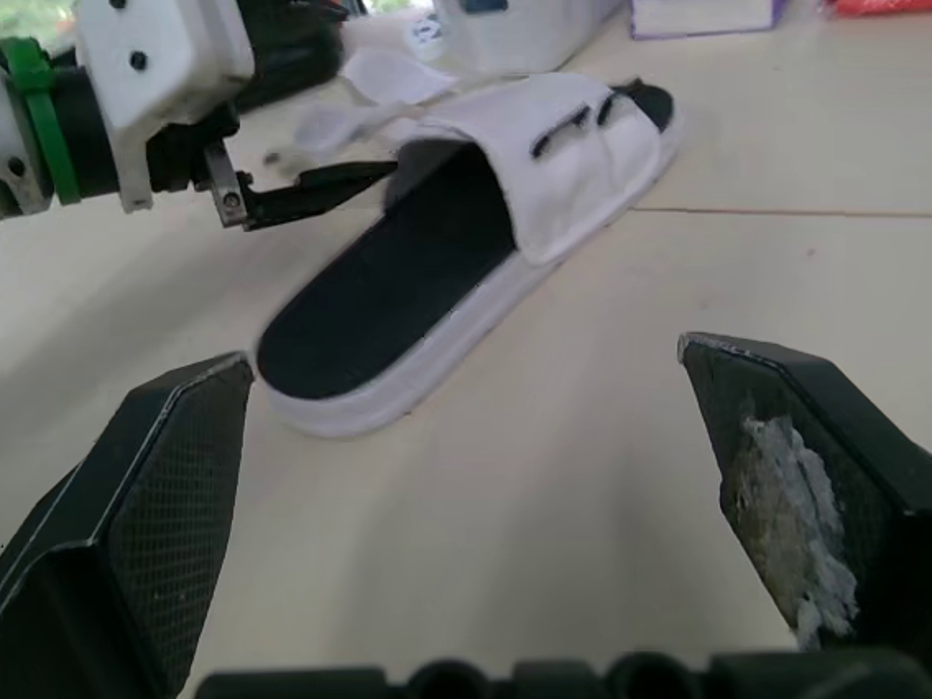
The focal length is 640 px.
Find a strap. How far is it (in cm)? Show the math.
Location: (32, 71)
Opposite edges: (18, 38), (80, 198)
Apparent size = sqrt((80 - 18)^2 + (198 - 38)^2) = 172 px
Real size ≈ 5.7 cm
Depth = focal length * real size / apparent size = 640 * 5.7 / 172 = 21.2 cm
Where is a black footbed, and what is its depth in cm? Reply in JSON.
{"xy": [400, 278], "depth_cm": 25.8}
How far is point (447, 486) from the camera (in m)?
0.200
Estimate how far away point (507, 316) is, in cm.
25.1
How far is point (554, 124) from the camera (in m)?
0.251
